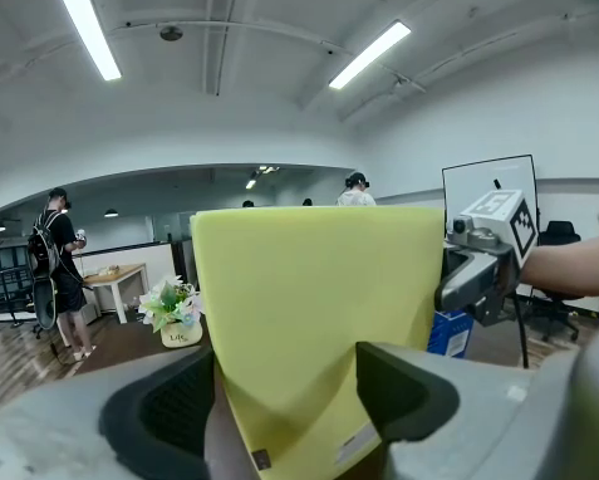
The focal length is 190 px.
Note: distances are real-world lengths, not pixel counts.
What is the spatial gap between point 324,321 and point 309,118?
12.549 ft

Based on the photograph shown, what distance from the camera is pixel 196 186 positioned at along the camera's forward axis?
4999 millimetres

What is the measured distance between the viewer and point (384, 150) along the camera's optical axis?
122.51 inches

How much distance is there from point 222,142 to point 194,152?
46.5cm

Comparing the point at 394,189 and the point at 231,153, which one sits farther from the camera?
the point at 394,189

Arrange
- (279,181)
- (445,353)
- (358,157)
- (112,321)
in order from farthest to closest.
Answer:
(279,181) > (358,157) > (112,321) > (445,353)

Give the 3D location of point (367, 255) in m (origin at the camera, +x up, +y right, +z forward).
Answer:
(-0.009, 0.042, 0.115)

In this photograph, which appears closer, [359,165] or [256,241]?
[256,241]

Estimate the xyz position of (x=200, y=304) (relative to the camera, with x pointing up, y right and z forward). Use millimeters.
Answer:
(-174, -266, 451)

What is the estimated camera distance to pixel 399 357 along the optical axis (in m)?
0.082

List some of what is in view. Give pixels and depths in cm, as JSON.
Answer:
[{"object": "folder", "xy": [314, 327], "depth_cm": 10.1}]

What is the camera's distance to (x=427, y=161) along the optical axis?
2481 mm

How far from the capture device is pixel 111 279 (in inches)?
53.43

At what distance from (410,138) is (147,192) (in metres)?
6.320

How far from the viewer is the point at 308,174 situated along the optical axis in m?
5.466

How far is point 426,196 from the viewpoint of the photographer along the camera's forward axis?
262.8cm

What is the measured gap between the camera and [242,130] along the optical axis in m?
2.723

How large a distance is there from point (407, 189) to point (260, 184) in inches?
166.38
